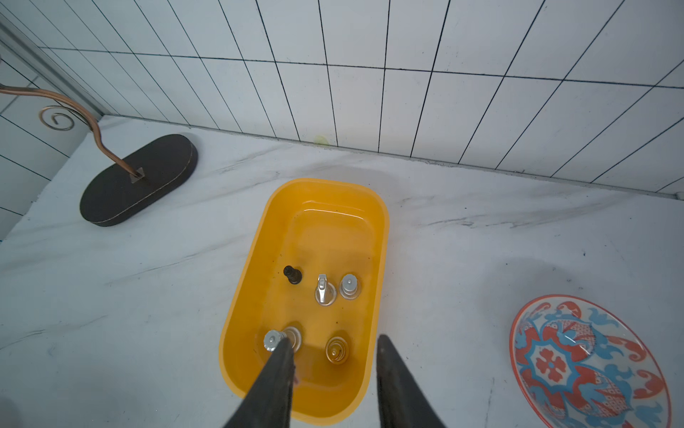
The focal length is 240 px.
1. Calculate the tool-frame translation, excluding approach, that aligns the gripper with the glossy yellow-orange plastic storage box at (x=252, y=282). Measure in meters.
The in-plane displacement from the gripper axis to the glossy yellow-orange plastic storage box at (x=252, y=282) amounts to 0.104 m to the left and 0.121 m down.
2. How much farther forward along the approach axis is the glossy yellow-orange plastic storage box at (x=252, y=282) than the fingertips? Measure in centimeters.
Approx. 17.2 cm.
